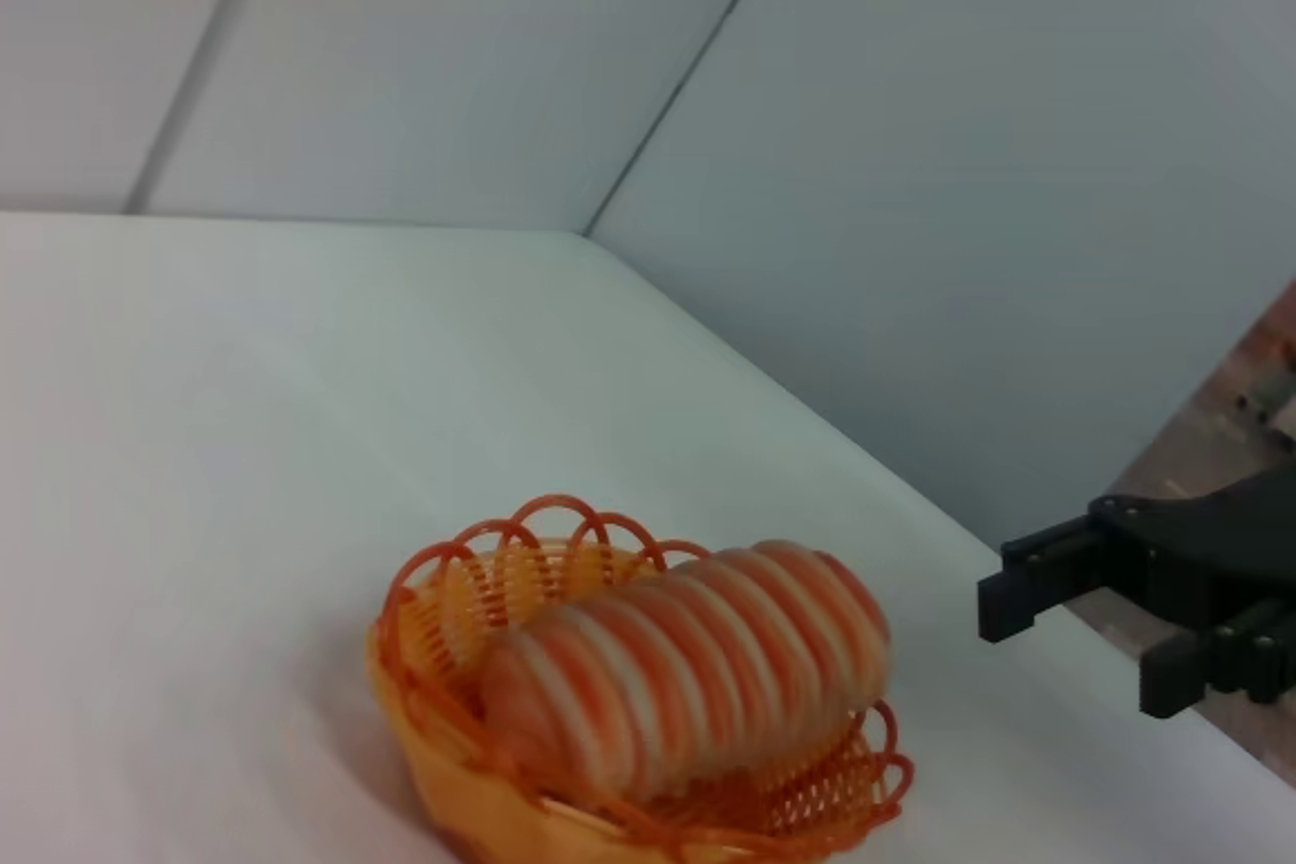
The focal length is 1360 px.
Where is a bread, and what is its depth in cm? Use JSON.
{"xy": [717, 665], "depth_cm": 37.4}
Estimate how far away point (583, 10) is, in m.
0.74
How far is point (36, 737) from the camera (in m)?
0.31
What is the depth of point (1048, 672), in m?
0.71
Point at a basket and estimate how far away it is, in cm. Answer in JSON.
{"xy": [677, 860], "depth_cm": 33.3}
